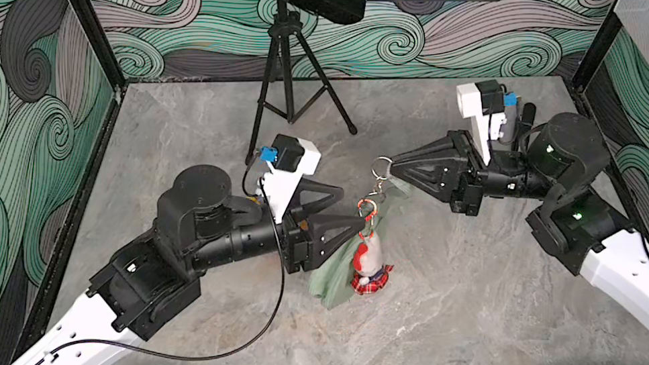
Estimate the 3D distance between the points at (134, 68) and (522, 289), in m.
1.025
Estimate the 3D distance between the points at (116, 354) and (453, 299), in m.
0.606
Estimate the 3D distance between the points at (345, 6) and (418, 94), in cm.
52.7
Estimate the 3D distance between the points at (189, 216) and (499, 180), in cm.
34.4
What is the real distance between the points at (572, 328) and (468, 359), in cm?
19.5
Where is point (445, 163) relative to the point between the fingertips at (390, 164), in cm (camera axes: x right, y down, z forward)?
6.1, -0.3, -2.7
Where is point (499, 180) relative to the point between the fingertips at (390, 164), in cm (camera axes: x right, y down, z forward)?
12.1, 1.5, -3.6
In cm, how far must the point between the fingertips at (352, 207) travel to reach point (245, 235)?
14.2
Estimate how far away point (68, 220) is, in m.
1.040
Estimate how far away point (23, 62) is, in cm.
90.1
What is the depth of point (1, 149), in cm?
83.7
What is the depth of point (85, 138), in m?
1.119
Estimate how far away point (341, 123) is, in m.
1.124
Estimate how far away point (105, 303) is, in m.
0.463
